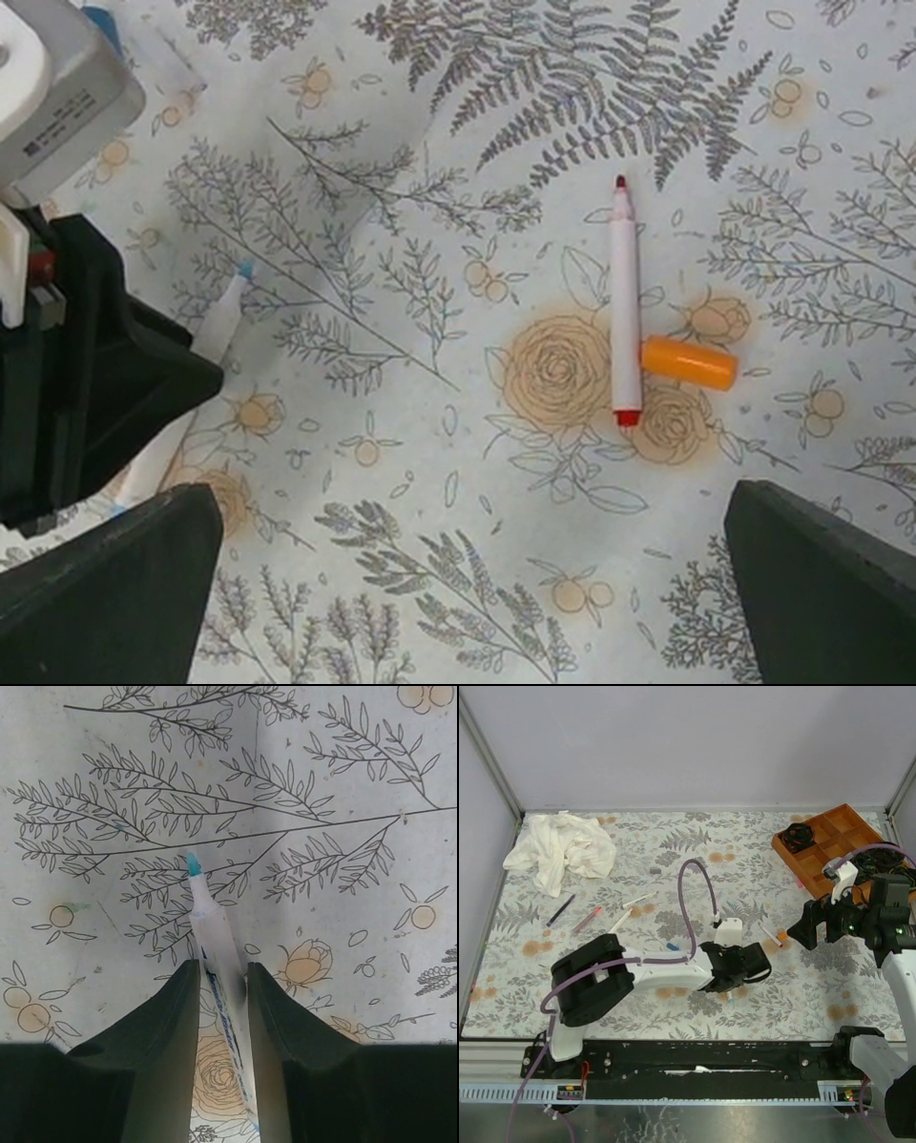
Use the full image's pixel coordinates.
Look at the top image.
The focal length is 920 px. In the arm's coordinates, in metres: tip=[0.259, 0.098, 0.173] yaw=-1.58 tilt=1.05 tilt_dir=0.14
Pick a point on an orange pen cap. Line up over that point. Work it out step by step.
Orange pen cap: pixel (688, 363)
Where the gripper would land: (606, 515)
Offset right in the image ≈ 0.030 m
Offset up in the image ≈ 0.049 m
Image right, in the arm's axes = (cos(yaw), sin(yaw)) = (cos(-1.58), sin(-1.58)) = (-0.009, -1.000)
Image up, in the arm's axes = (-sin(yaw), cos(yaw)) = (1.000, -0.009)
Move = offset right · image right + offset up · image up = 0.030 · (-0.009, -1.000) + 0.049 · (1.000, -0.009) = (0.049, -0.030) m
Goal = tip + move = (0.259, 0.098) + (0.049, -0.030) = (0.308, 0.068) m
Distance to move = √(0.049² + (-0.030)²) = 0.057 m
Lined up before moving (within 0.02 m)? 0.057 ≥ 0.02, so no
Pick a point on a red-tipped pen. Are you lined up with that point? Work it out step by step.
Red-tipped pen: pixel (624, 306)
Where the gripper would land: (606, 515)
Offset right in the image ≈ 0.008 m
Offset up in the image ≈ 0.070 m
Image right, in the arm's axes = (cos(yaw), sin(yaw)) = (cos(-1.58), sin(-1.58)) = (-0.009, -1.000)
Image up, in the arm's axes = (-sin(yaw), cos(yaw)) = (1.000, -0.009)
Move = offset right · image right + offset up · image up = 0.008 · (-0.009, -1.000) + 0.070 · (1.000, -0.009) = (0.070, -0.009) m
Goal = tip + move = (0.259, 0.098) + (0.070, -0.009) = (0.329, 0.089) m
Distance to move = √(0.070² + (-0.009)²) = 0.071 m
Lined up (within 0.02 m)? 0.071 ≥ 0.02, so no
